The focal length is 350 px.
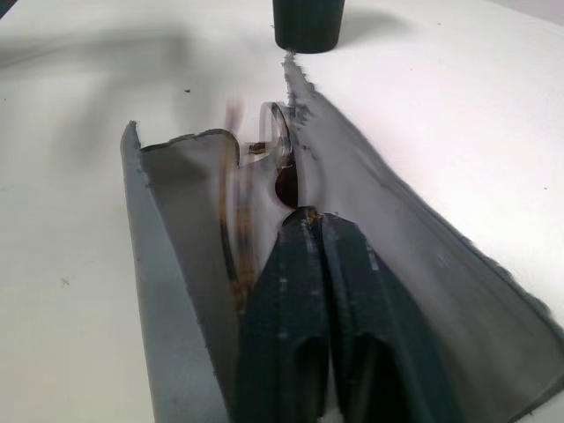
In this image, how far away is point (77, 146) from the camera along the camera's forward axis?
0.667 feet

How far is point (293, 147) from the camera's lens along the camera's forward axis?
149mm

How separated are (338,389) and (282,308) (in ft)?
0.064

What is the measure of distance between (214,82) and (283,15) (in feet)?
0.330

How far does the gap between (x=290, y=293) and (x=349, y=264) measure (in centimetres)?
1.4

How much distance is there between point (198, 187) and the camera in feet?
0.503

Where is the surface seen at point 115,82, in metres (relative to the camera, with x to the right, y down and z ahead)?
(-0.125, -0.099, 0.264)

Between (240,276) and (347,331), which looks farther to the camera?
(240,276)

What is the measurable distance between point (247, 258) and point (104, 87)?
0.210 m

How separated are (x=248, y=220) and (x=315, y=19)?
238mm

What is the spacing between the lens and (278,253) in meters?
0.076

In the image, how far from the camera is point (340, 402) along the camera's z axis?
6.4 centimetres

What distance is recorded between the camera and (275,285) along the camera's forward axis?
6.6 cm

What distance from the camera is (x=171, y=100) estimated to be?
241 millimetres

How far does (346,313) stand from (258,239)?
0.072m

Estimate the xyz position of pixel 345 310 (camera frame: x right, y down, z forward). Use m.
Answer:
(0.012, 0.017, 0.061)

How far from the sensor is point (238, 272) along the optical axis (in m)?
0.121

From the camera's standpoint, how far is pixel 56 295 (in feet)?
0.446

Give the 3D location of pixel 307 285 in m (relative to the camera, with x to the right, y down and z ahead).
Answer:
(0.005, 0.014, 0.065)
